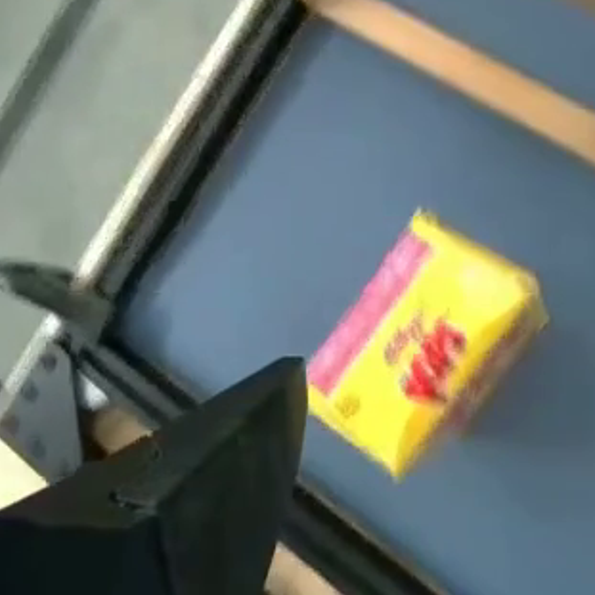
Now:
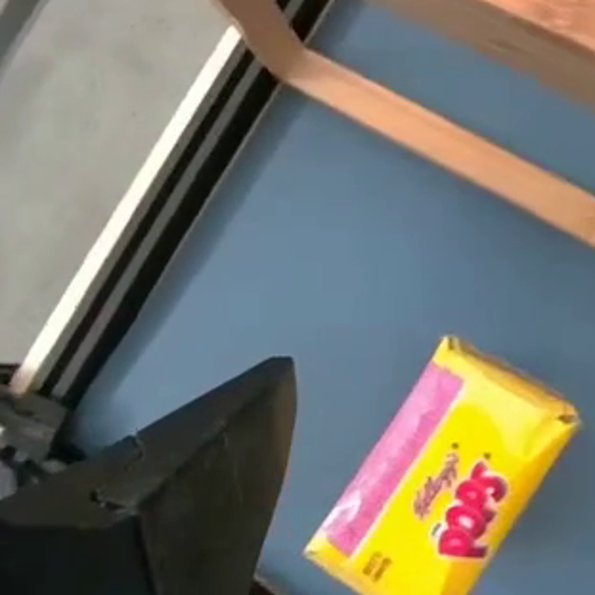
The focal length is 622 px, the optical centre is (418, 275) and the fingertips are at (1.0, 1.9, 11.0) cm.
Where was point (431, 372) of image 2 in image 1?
[406, 239]
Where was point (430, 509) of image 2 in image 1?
[399, 359]
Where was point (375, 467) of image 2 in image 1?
[352, 320]
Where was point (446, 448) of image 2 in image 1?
[414, 305]
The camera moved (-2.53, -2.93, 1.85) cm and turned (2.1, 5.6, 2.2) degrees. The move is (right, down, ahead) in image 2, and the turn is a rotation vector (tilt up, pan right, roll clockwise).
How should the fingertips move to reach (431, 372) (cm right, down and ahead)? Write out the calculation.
Match in image 1: (406, 239)
Lens distortion: small
With the camera's turn undone = (406, 239) rotated by (-2.1, -5.6, -2.2) degrees = (344, 263)
Parallax in y = 263 − 372 = -109 px
Pixels from centre = 263 − 275 = -12 px
Depth = (focal length × move down − pixels from centre × move ahead) ÷ parallax = (622 × (-2.93) − (-12) × 1.85) ÷ (-109) = (-1822.46 − (-22.2)) ÷ (-109) = -1800.26 ÷ (-109) = 16.5 cm
Right of the camera = (x − centre x) × depth ÷ focal length = (431 − 418) × 16.5 ÷ 622 = 0.3 cm
Down from the camera = (y − centre y) × depth ÷ focal length = (372 − 275) × 16.5 ÷ 622 = 2.6 cm
Offset = (right, down, depth) − fingertips = (0.3, 2.6, 16.5) − (1.0, 1.9, 11.0) = (-0.7, 0.7, 5.5) cm
If I closed now, would that point be between the fingertips? no
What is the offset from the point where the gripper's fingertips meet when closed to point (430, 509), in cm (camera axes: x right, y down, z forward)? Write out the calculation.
Match in image 1: (399, 359)
Lens distortion: small
With the camera's turn undone = (399, 359) rotated by (-2.1, -5.6, -2.2) degrees = (341, 385)
Parallax in y = 385 − 509 = -124 px
Pixels from centre = 385 − 275 = 110 px
Depth = (focal length × move down − pixels from centre × move ahead) ÷ parallax = (622 × (-2.93) − 110 × 1.85) ÷ (-124) = (-1822.46 − 203.5) ÷ (-124) = -2025.96 ÷ (-124) = 16.3 cm
Right of the camera = (x − centre x) × depth ÷ focal length = (430 − 418) × 16.3 ÷ 622 = 0.3 cm
Down from the camera = (y − centre y) × depth ÷ focal length = (509 − 275) × 16.3 ÷ 622 = 6.1 cm
Offset = (right, down, depth) − fingertips = (0.3, 6.1, 16.3) − (1.0, 1.9, 11.0) = (-0.7, 4.2, 5.3) cm
If I closed now, would that point be between the fingertips? no
